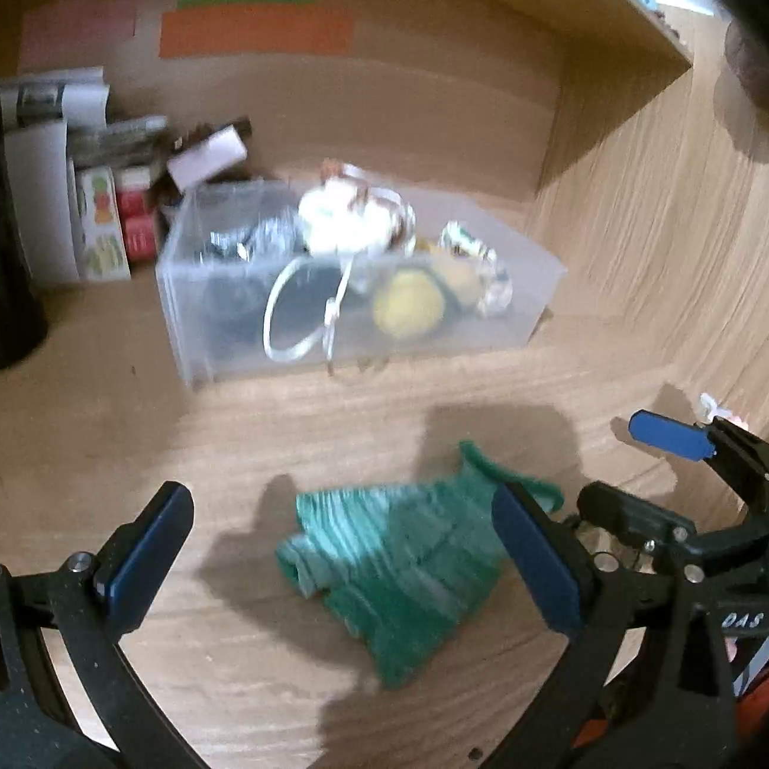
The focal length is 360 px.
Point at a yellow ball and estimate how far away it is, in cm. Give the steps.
Pixel: (409, 296)
Opposite edges: (382, 332), (434, 280)
Size in the image = √((434 − 382)² + (332 − 280)²) = 74 px
Real size ≈ 4.3 cm
Depth = focal length × real size / size in the image = 360 × 4.3 / 74 = 20.9 cm
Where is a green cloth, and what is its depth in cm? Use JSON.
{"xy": [397, 568], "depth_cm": 11.8}
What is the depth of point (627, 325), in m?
0.328
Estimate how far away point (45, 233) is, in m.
0.211
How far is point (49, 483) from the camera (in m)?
0.137
